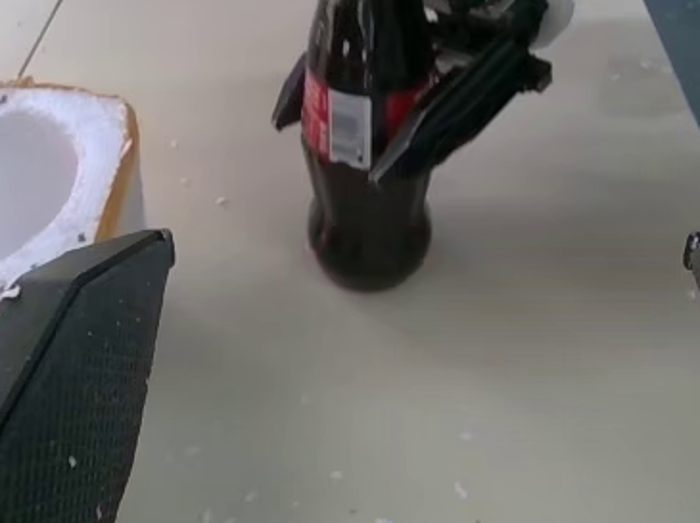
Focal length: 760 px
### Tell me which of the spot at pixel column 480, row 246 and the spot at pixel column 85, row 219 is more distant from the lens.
The spot at pixel column 480, row 246 sits farther back.

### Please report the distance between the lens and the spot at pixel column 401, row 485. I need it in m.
0.282 m or so.

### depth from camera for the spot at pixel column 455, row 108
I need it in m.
About 0.271 m from the camera.

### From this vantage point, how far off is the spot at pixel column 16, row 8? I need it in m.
It's 0.485 m away.

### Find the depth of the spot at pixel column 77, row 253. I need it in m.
It's 0.090 m away.

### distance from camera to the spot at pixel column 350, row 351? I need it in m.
I'd say 0.318 m.

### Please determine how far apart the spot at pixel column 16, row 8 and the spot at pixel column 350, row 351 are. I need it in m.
Estimated: 0.342 m.

